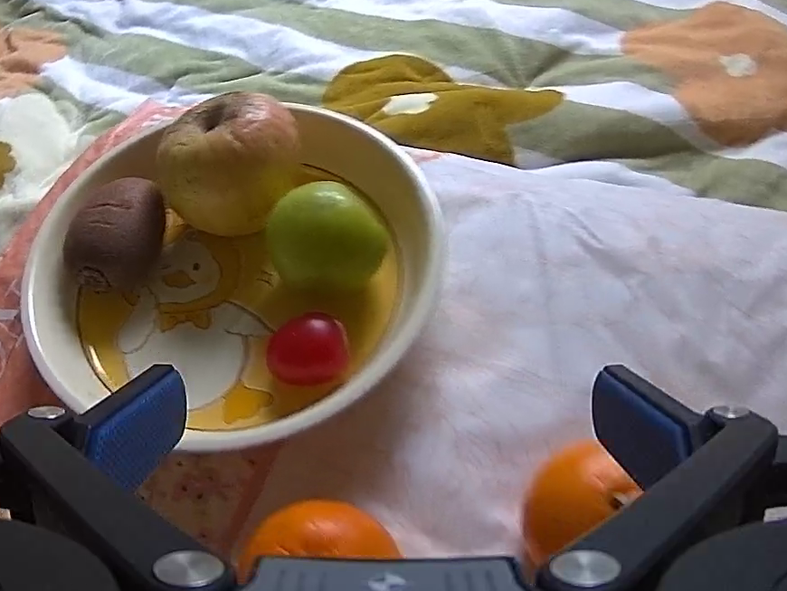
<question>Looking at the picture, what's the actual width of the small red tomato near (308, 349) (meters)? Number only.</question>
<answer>0.035</answer>
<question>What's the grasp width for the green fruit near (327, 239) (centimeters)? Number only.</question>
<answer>5.3</answer>
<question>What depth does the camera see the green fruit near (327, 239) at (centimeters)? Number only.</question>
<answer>28.2</answer>
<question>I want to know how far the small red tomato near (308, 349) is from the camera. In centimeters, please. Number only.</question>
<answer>26.8</answer>
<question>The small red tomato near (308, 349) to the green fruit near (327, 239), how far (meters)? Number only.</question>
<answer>0.047</answer>
